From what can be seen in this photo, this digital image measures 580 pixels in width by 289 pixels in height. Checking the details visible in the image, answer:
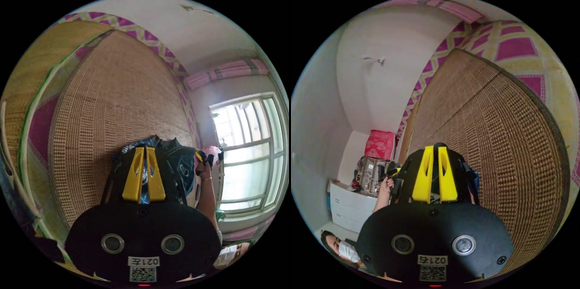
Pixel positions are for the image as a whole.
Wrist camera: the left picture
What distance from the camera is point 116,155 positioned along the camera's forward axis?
199 mm
